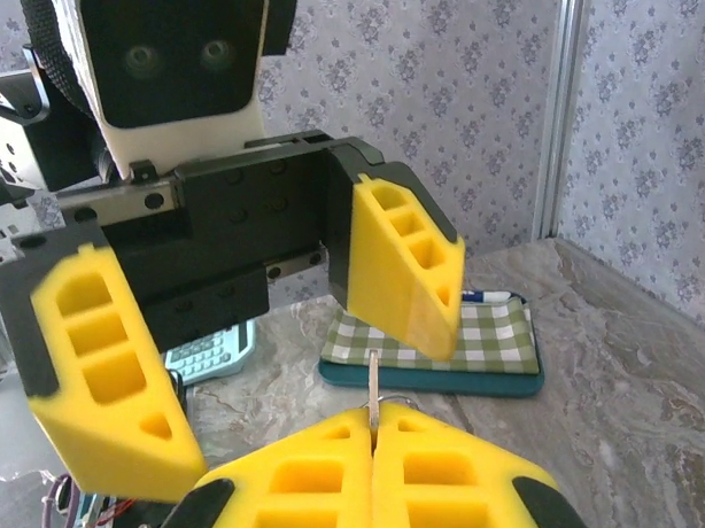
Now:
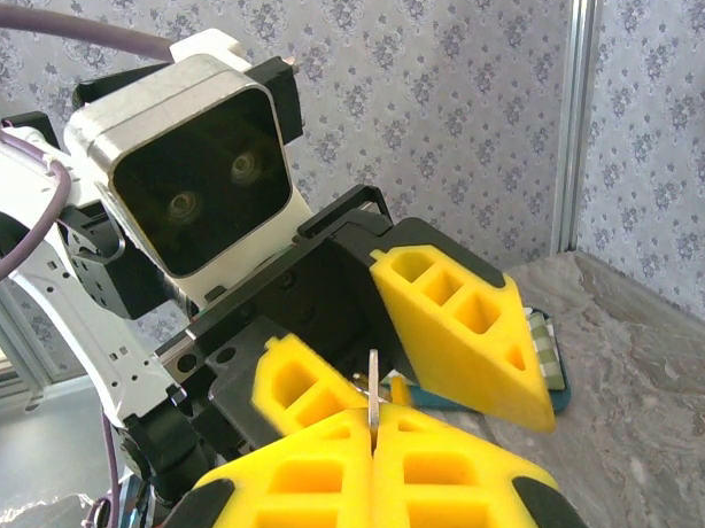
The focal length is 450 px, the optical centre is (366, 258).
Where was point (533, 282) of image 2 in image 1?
[512, 267]
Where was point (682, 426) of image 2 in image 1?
[651, 411]
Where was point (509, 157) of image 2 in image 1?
[493, 141]
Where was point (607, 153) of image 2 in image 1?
[591, 139]
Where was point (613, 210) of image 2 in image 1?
[595, 197]
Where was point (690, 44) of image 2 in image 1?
[678, 29]
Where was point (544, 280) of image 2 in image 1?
[524, 266]
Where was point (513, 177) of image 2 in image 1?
[497, 161]
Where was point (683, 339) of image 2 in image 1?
[657, 326]
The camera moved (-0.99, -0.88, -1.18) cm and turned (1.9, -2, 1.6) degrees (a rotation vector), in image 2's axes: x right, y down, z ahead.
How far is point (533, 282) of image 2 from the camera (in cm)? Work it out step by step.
Match in image 1: (512, 267)
Lens distortion: small
Corrected for the turn = (512, 267) rotated by (-1.9, 2, -1.6) degrees = (530, 278)
Shift in y = 278 - 282 = -4 px, too small to triangulate
Depth by eye: about 83.2 cm
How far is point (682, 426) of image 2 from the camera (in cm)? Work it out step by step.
Match in image 1: (651, 411)
Lens distortion: small
Corrected for the turn = (651, 411) rotated by (-1.9, 2, -1.6) degrees = (682, 423)
Shift in y = 423 - 426 = -3 px, too small to triangulate
Depth by eye: about 53.0 cm
